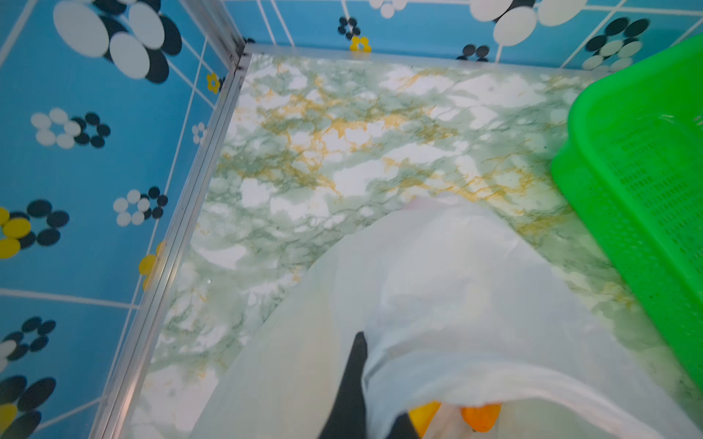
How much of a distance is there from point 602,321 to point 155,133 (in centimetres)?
61.5

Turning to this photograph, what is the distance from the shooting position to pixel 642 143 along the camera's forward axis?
33.2cm

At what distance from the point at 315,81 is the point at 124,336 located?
0.442 metres

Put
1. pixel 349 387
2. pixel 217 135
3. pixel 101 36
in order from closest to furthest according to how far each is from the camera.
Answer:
pixel 349 387 → pixel 101 36 → pixel 217 135

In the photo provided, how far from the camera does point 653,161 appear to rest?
32.5 centimetres

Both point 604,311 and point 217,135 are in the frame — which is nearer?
point 604,311

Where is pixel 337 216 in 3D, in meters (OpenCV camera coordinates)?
(-0.040, 0.015, 0.332)

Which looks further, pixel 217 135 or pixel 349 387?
pixel 217 135

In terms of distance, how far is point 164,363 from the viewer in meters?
0.292

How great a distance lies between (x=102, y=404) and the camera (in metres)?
0.321

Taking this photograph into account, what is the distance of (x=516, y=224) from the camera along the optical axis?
316mm

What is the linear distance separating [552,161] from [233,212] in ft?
1.455

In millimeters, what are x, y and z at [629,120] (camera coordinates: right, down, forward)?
(362, -106, 338)

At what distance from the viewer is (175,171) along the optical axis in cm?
39.0

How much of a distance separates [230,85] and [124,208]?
0.244 m

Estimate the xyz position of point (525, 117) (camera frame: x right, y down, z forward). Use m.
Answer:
(0.230, -0.116, 0.358)

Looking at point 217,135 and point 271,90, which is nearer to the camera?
point 271,90

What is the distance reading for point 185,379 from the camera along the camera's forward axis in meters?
0.286

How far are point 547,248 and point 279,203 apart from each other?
1.153 ft

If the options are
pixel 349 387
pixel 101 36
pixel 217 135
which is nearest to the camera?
pixel 349 387

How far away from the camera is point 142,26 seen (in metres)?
0.315

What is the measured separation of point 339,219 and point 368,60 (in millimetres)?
255

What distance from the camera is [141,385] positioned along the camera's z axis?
28.7 centimetres
